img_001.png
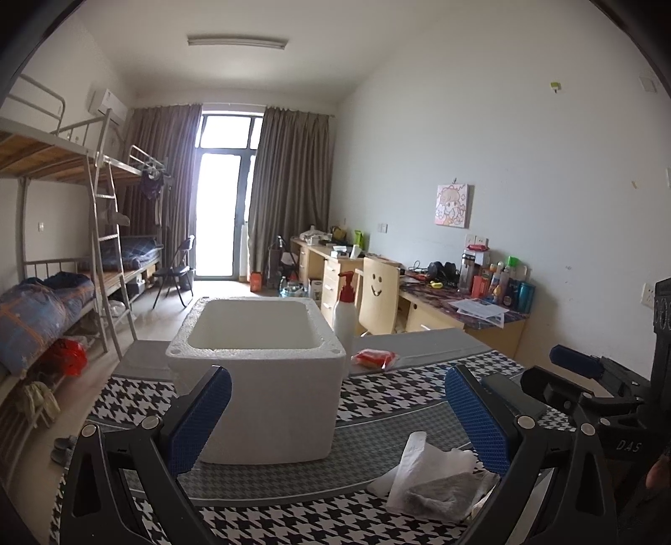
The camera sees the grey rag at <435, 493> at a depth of 0.2 m.
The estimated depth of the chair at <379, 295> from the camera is 1.4 m.
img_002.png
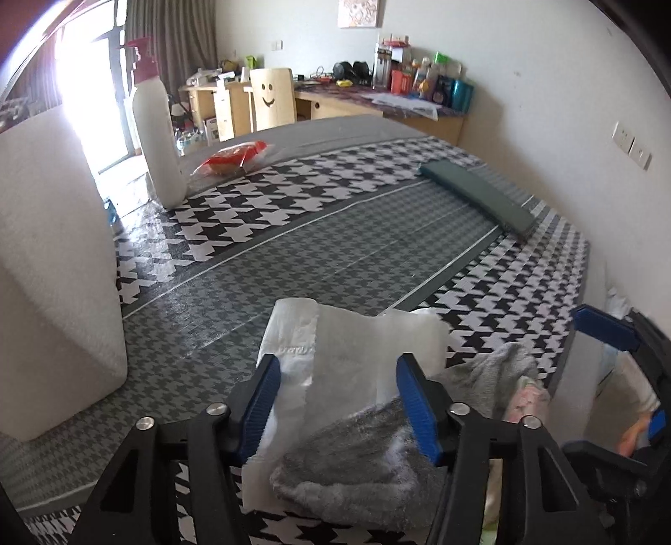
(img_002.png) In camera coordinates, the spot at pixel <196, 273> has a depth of 0.2 m.
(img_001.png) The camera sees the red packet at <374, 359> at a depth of 0.5 m.
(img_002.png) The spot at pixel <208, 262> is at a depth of 0.2 m.
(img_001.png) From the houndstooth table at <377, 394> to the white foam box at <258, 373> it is 0.3 m.
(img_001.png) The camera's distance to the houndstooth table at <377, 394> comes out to 0.4 m.
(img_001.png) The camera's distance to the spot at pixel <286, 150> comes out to 3.4 m.
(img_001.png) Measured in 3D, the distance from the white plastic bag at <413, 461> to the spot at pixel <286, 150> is 3.9 m.
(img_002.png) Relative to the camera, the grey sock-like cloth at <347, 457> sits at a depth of 0.1 m.
